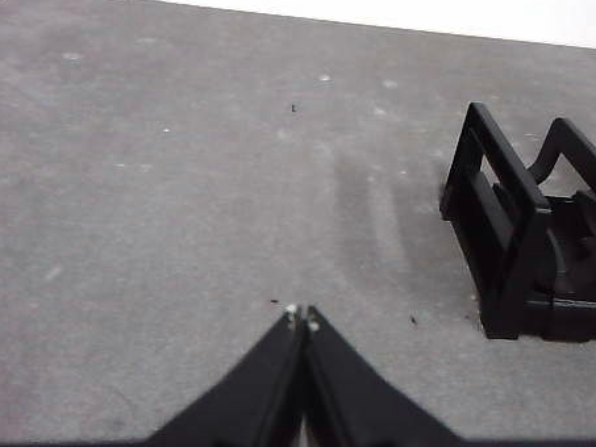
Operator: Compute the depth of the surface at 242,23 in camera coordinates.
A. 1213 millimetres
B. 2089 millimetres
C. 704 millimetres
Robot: C
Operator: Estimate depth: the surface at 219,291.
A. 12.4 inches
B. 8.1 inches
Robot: A
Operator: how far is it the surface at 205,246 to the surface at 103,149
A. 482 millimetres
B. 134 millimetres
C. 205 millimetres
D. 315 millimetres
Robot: B
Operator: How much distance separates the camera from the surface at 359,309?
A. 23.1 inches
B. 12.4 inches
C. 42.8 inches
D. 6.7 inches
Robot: B
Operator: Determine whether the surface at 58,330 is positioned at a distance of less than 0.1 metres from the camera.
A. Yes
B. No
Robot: B
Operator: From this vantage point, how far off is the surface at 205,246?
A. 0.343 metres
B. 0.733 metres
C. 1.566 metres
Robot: A
